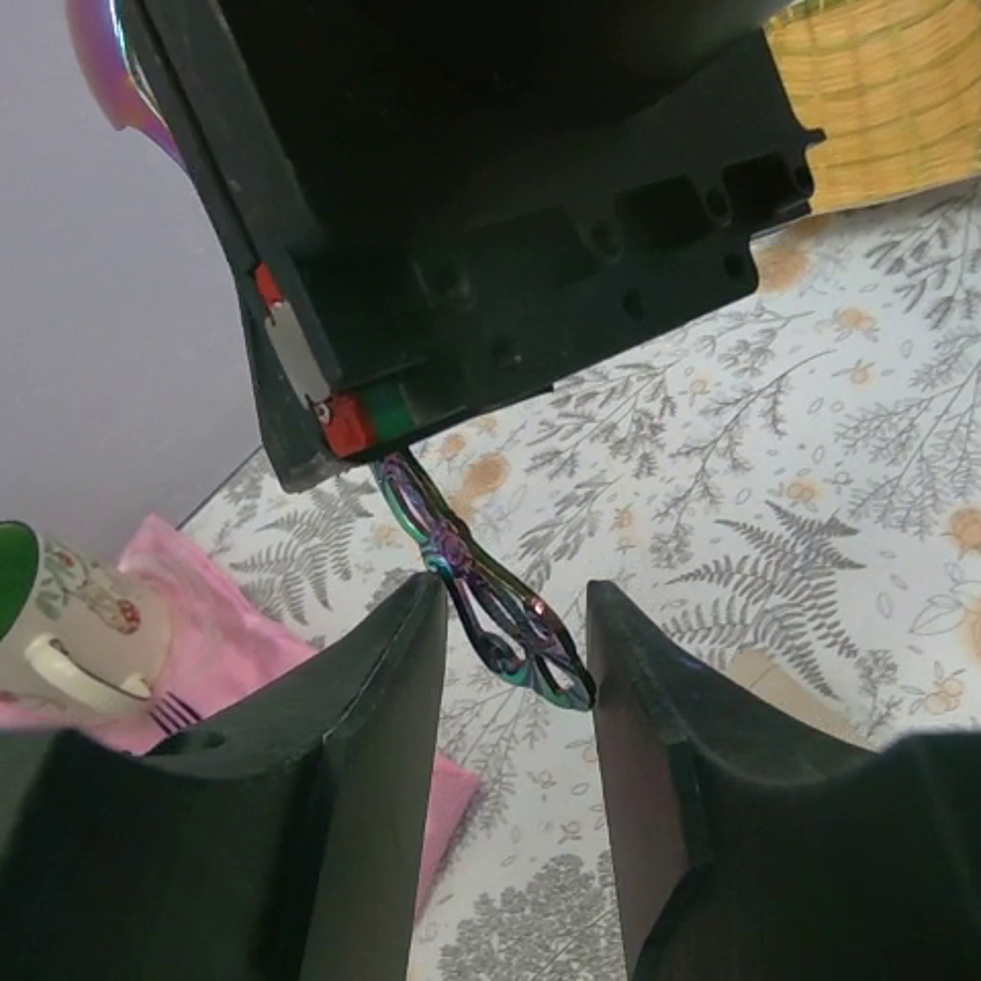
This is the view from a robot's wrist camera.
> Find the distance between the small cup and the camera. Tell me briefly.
17.5 inches.
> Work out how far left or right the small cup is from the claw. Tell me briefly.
It's 11.0 inches left.
